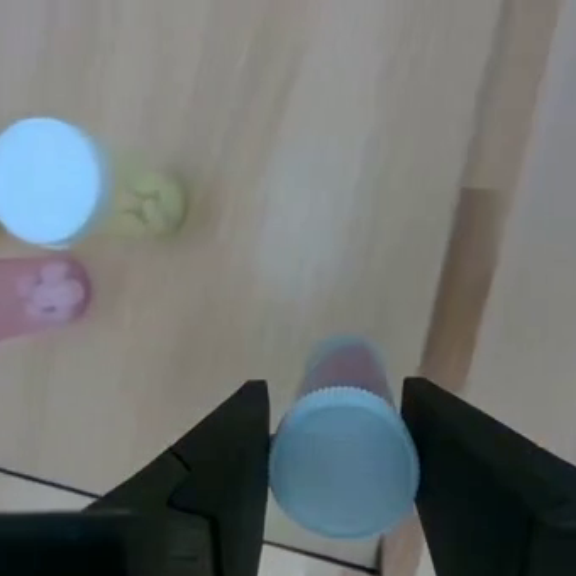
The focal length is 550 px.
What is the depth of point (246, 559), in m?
0.081
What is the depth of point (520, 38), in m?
0.195
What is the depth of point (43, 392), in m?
0.193
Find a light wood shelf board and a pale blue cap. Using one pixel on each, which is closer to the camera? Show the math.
Light wood shelf board: at (295, 187), depth ≈ 17.3 cm
Pale blue cap: at (341, 461), depth ≈ 9.1 cm
Comparison: 9.1 < 17.3
Closer to the camera: pale blue cap
